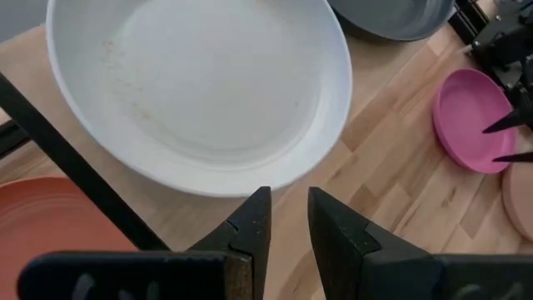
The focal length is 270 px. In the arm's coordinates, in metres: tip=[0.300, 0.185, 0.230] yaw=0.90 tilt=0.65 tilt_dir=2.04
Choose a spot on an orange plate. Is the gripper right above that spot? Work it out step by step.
Orange plate: at (52, 221)
Where the gripper would land: (218, 211)
Gap right in the picture ~ -0.169 m
Gap up in the picture ~ -0.012 m
Picture right, in the arm's axes = (cos(yaw), sin(yaw)) = (cos(0.90), sin(0.90)) = (0.622, 0.783)
Picture up, in the arm's axes = (-sin(yaw), cos(yaw)) = (-0.783, 0.622)
Move = gap right * picture right + gap up * picture up = -0.169 * (0.622, 0.783) + (-0.012) * (-0.783, 0.622) = (-0.096, -0.140) m
Target = tip + move = (0.300, 0.185) + (-0.096, -0.140) = (0.204, 0.045) m
Distance to move = sqrt((-0.096)**2 + (-0.140)**2) = 0.170 m
Lined up (within 0.02 m)? 0.170 >= 0.02, so no
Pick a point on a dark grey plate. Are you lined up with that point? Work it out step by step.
Dark grey plate: at (398, 20)
Where the gripper would land: (218, 211)
Gap right in the picture ~ 0.156 m
Gap up in the picture ~ 0.189 m
Picture right, in the arm's axes = (cos(yaw), sin(yaw)) = (cos(0.90), sin(0.90)) = (0.622, 0.783)
Picture up, in the arm's axes = (-sin(yaw), cos(yaw)) = (-0.783, 0.622)
Move = gap right * picture right + gap up * picture up = 0.156 * (0.622, 0.783) + 0.189 * (-0.783, 0.622) = (-0.051, 0.240) m
Target = tip + move = (0.300, 0.185) + (-0.051, 0.240) = (0.249, 0.425) m
Distance to move = sqrt((-0.051)**2 + 0.240**2) = 0.245 m
Lined up (within 0.02 m)? 0.245 >= 0.02, so no
